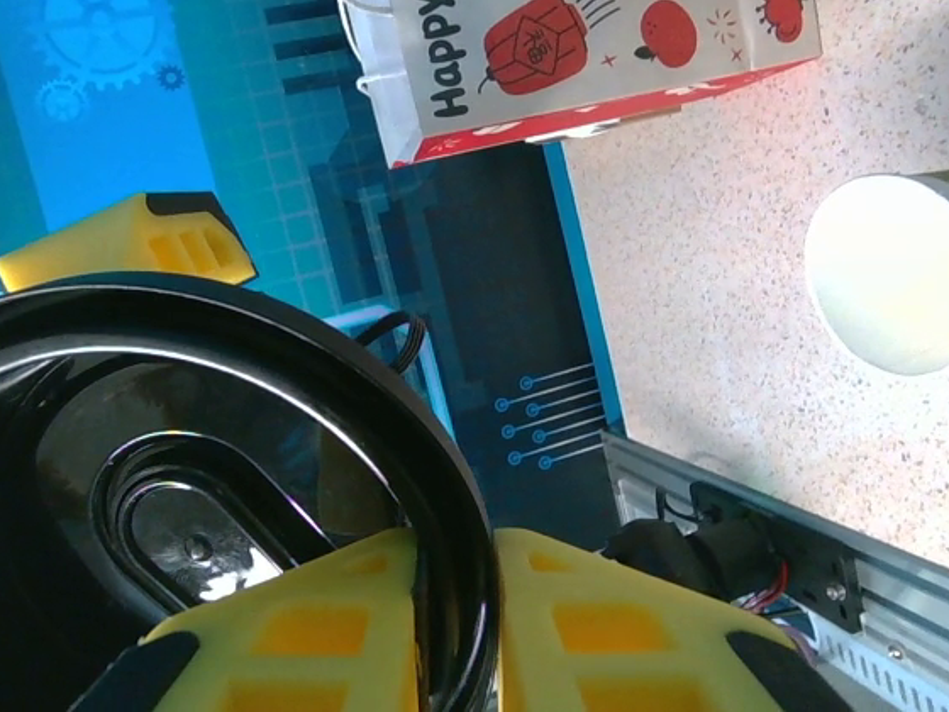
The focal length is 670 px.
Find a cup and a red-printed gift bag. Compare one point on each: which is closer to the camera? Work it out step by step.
Cup: at (895, 246), depth ≈ 29.9 cm
Red-printed gift bag: at (531, 26), depth ≈ 35.6 cm
Compare the depths: 29.9 < 35.6
Answer: cup
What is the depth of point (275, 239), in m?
0.803
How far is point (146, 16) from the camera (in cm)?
76.7
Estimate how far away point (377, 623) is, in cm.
6.4
